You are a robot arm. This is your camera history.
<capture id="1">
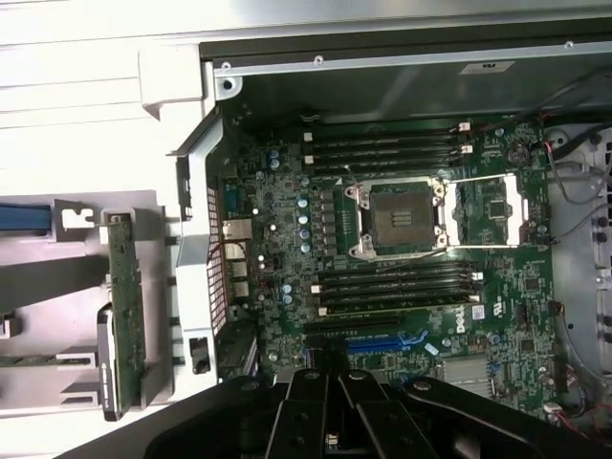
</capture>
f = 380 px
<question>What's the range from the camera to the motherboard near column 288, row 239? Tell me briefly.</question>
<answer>Around 350 mm.</answer>
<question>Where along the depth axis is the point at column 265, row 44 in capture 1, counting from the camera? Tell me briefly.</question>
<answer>Depth: 200 mm.</answer>
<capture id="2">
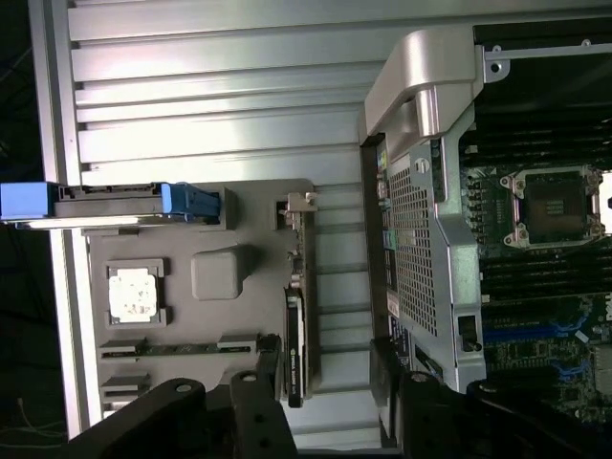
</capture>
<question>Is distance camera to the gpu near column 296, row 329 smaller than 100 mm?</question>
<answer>no</answer>
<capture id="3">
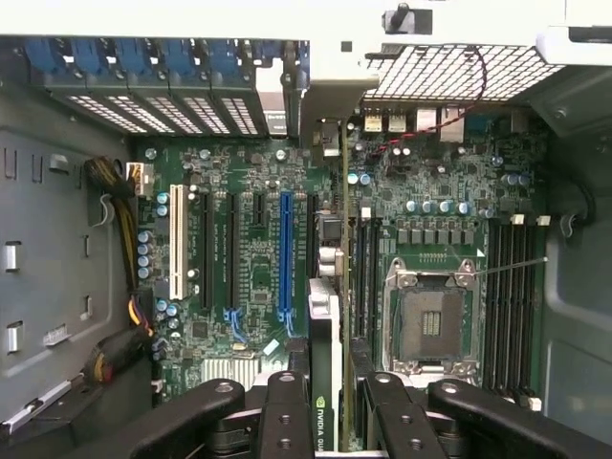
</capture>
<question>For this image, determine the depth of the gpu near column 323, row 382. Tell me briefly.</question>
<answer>133 mm or so.</answer>
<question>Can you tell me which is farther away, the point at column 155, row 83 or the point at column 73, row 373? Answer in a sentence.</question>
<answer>I'd go with the point at column 73, row 373.</answer>
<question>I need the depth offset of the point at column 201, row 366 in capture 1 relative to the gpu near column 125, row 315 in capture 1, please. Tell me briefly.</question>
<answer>Just about -107 mm.</answer>
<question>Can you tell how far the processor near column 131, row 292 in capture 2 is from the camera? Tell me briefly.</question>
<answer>Close to 348 mm.</answer>
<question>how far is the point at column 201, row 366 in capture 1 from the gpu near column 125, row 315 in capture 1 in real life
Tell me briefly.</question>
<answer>~141 mm</answer>
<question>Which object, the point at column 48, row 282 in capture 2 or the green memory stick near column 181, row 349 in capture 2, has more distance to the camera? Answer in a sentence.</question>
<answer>The point at column 48, row 282 in capture 2 is farther.</answer>
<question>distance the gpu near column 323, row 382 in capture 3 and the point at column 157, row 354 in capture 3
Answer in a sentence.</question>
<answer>The distance is about 195 mm.</answer>
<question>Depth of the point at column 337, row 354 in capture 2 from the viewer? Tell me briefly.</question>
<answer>Roughly 373 mm from the viewpoint.</answer>
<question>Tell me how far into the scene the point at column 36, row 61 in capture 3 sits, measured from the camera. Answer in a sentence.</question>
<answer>I'd say 169 mm.</answer>
